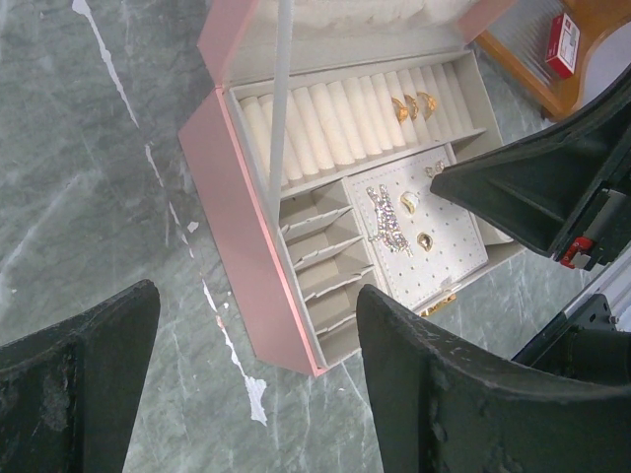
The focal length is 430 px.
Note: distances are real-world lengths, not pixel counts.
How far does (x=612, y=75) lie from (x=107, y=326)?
0.76 metres

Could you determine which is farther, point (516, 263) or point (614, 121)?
point (516, 263)

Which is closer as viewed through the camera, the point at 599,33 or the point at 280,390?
the point at 280,390

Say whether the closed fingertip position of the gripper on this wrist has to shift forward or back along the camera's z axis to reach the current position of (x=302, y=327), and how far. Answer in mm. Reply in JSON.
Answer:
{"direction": "forward", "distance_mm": 89}

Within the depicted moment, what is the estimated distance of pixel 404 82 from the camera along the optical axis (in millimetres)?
326

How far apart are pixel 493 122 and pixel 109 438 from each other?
1.142 ft

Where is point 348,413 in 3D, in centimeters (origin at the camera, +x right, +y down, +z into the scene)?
(2.6, 14.3, 34.6)

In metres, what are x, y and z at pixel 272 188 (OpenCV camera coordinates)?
(-0.022, -0.024, 0.217)

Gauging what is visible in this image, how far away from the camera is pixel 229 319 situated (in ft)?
0.98

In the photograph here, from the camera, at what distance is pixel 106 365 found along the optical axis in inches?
3.84

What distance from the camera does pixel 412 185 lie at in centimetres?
30.7

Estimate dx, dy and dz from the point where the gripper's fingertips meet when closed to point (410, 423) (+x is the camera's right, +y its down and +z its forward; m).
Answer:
(0.041, 0.022, -0.054)

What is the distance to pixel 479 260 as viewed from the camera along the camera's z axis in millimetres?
332

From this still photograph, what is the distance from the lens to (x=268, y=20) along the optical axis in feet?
0.68

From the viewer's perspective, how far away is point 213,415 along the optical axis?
28.4 centimetres

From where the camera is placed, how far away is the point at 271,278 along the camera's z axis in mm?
243

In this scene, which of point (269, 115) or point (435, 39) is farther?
point (435, 39)

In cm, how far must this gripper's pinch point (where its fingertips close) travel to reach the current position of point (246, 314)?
15.1

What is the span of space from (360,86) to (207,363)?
0.720ft

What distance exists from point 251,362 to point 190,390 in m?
0.05

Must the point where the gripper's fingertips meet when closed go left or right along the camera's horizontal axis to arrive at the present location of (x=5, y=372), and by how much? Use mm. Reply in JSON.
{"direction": "left", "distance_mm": 30}

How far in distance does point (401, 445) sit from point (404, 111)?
0.26 meters

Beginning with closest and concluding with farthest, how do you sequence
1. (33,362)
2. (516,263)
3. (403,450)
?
(33,362) → (403,450) → (516,263)

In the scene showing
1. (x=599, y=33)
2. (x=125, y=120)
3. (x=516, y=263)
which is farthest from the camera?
(x=599, y=33)

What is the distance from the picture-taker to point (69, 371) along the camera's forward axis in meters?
0.08

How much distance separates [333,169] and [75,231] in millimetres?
167

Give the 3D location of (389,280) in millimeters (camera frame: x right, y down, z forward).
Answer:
(47, 28, 278)
